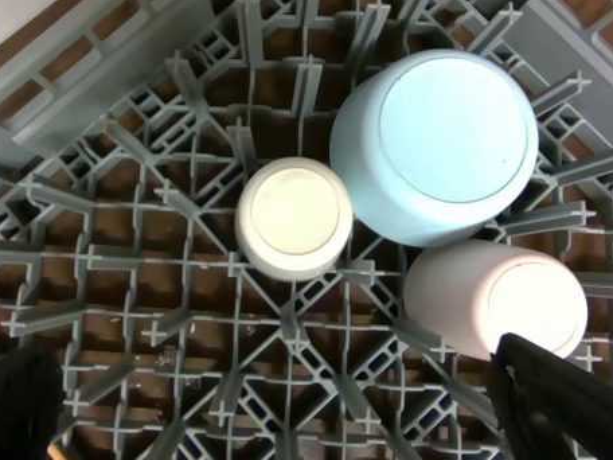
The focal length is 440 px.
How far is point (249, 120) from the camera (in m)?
0.321
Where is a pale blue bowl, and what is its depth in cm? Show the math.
Location: (434, 132)
Edges: (394, 63), (477, 229)
Size in the image = √((477 − 394)² + (229 − 63)²) = 186 px
Real size ≈ 10.2 cm
Depth = focal length × real size / size in the image = 440 × 10.2 / 186 = 24.1 cm
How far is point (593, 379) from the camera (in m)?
0.071
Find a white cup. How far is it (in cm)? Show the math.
Location: (488, 289)
Edges: (404, 285), (587, 319)
Size in the image = √((587 − 404)² + (319 − 285)²) = 186 px
Real size ≈ 10.2 cm
Depth = focal length × real size / size in the image = 440 × 10.2 / 186 = 24.1 cm
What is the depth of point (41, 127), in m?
0.288
